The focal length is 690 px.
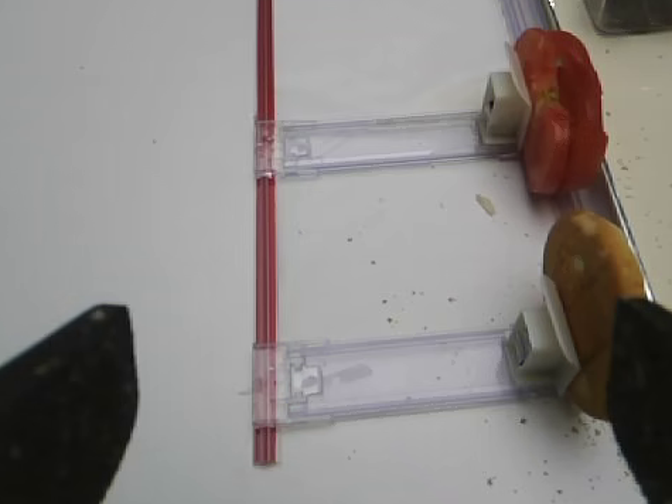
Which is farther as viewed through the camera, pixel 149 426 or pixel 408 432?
pixel 408 432

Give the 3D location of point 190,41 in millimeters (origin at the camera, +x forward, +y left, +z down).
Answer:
(453, 96, -139)

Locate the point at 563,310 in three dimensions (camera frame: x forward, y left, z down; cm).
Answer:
(29.2, -9.6, 2.5)

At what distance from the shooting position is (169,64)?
0.445 m

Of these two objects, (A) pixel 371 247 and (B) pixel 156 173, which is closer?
(A) pixel 371 247

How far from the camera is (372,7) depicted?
18.10 inches

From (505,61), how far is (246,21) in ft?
0.572

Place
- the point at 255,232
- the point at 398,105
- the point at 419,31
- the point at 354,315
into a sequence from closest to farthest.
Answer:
the point at 354,315 → the point at 255,232 → the point at 398,105 → the point at 419,31

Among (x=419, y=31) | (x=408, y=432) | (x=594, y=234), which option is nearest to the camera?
(x=594, y=234)

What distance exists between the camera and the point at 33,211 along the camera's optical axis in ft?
1.300

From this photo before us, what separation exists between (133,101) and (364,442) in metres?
0.251

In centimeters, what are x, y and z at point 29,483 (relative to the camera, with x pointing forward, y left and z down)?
(7.6, 3.2, 2.4)

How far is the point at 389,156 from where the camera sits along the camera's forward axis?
40.0 centimetres

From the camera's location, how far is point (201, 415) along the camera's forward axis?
1.102 ft

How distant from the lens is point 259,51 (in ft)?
1.461

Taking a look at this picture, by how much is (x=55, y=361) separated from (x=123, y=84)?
377 mm

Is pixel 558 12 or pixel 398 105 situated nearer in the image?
pixel 398 105

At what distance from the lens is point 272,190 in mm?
394

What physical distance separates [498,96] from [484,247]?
0.080m

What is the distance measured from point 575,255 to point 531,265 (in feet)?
0.249

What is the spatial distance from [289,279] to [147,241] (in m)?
0.082

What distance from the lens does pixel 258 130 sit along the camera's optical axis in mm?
414

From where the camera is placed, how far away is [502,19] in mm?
447
